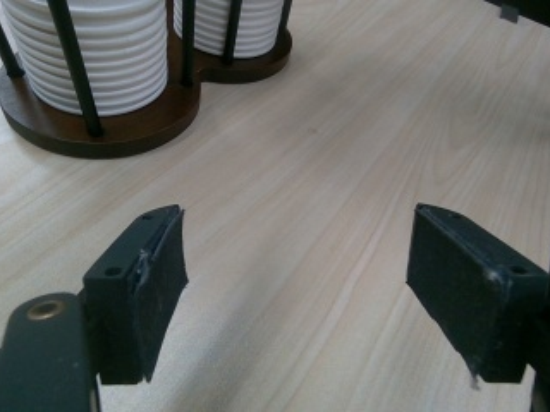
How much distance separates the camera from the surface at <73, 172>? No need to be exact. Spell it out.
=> One hundred seventy-seven millimetres.
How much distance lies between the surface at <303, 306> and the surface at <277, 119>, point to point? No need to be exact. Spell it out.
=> One hundred twenty-four millimetres.
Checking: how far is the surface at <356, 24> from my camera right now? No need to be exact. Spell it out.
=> Three hundred forty-eight millimetres.
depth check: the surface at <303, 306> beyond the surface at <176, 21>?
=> No.
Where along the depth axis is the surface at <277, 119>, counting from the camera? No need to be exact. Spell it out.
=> Two hundred thirty-five millimetres.
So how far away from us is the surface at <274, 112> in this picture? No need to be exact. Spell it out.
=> Two hundred thirty-eight millimetres.
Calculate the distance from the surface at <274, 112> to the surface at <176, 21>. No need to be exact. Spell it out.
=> Ninety-one millimetres.
